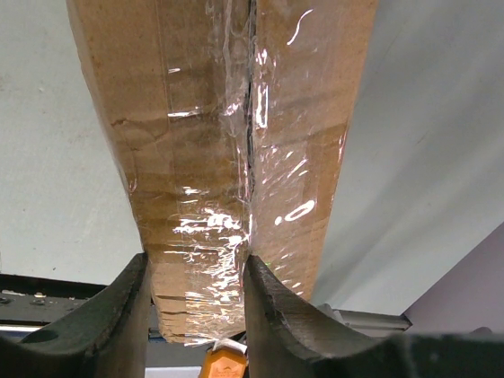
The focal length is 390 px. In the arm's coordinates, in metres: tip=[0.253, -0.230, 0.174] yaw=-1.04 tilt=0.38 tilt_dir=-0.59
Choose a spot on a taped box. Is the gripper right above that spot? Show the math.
Taped box: at (223, 76)
Going straight down, the gripper lands at: (199, 262)
Offset right in the image ~ 0.006 m
Offset up in the image ~ 0.073 m
Image right, in the arm's axes = (cos(yaw), sin(yaw)) = (cos(-1.04), sin(-1.04)) = (0.506, -0.862)
Image up, in the arm's axes = (-sin(yaw), cos(yaw)) = (0.862, 0.506)
Move = offset right * image right + offset up * image up = 0.006 * (0.506, -0.862) + 0.073 * (0.862, 0.506) = (0.066, 0.032) m
Target = tip + move = (0.253, -0.230) + (0.066, 0.032) = (0.319, -0.198) m
Length of the move = sqrt(0.066**2 + 0.032**2) = 0.073 m
Lined up (within 0.02 m)? 0.073 >= 0.02, so no
